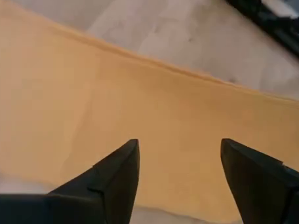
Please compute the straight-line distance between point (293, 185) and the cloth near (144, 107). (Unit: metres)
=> 0.329 m
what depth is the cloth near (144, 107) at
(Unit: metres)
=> 0.383 m
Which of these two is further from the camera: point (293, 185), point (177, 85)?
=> point (177, 85)
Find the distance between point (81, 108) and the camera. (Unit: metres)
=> 0.346 m
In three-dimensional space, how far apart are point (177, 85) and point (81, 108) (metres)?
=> 0.185 m
